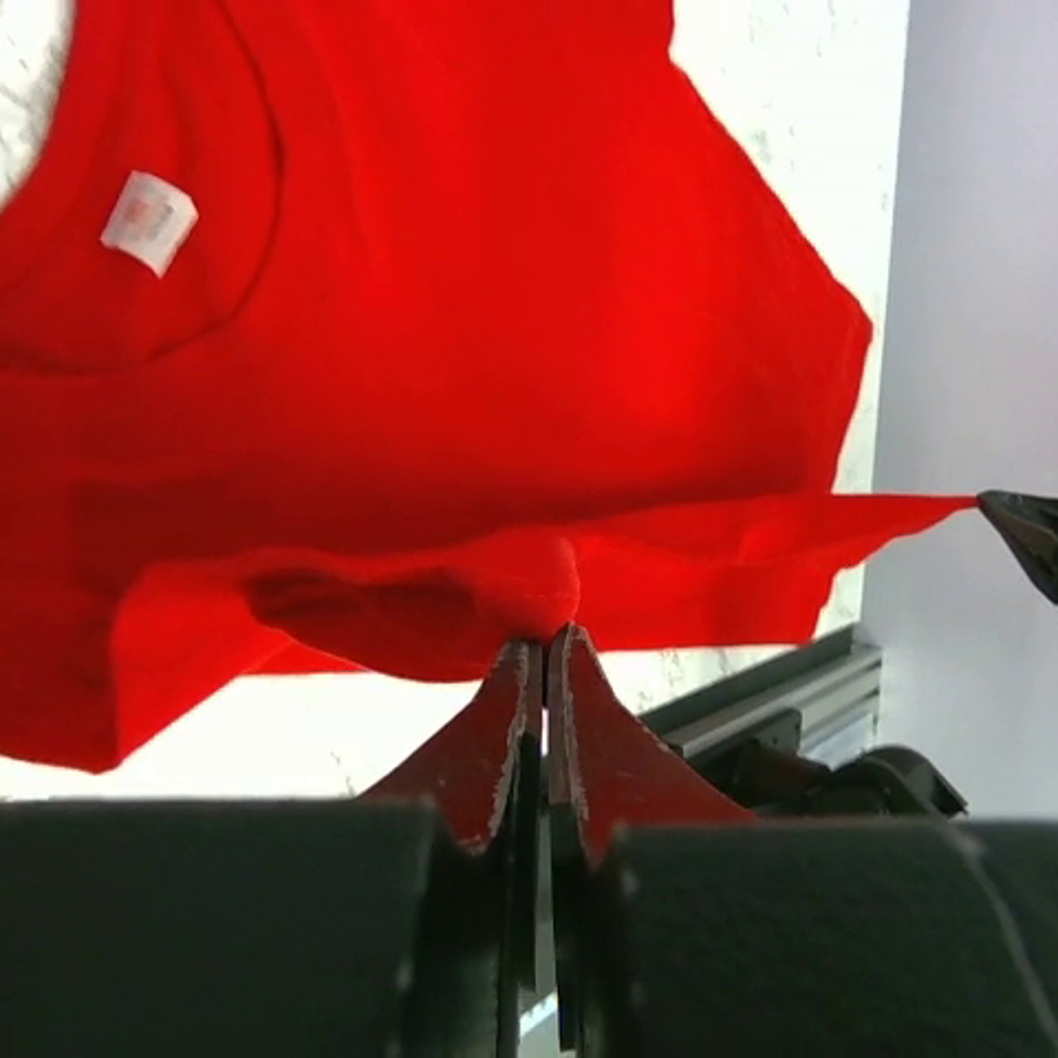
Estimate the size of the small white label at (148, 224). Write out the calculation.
Physical size ≈ 2.6 cm
Endpoints: (131, 254), (171, 185)
Apparent size = √((171 − 131)² + (254 − 185)²) = 80 px
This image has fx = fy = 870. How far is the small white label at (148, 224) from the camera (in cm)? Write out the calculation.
Depth = focal length × physical size / apparent size = 870 × 2.6 / 80 = 28.3 cm
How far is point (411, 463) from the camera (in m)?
0.376
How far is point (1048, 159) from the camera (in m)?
0.751
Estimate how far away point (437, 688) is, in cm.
41.0
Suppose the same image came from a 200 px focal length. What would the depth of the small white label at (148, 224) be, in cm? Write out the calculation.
Depth = focal length × physical size / apparent size = 200 × 2.6 / 80 = 6.5 cm
